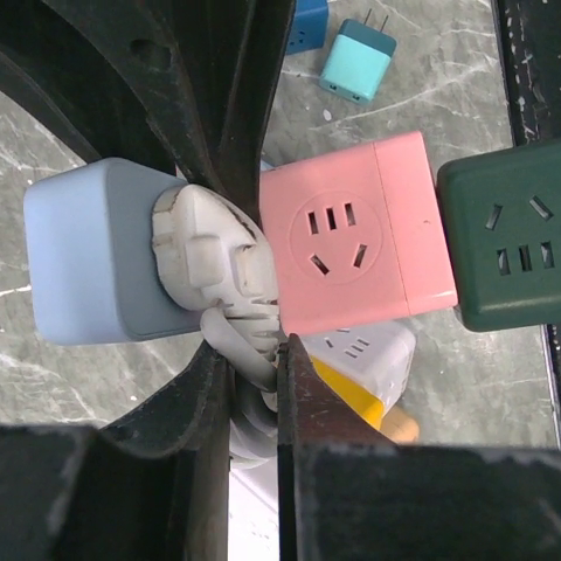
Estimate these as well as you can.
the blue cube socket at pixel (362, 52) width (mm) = 40
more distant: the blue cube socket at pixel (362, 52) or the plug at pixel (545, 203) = blue cube socket
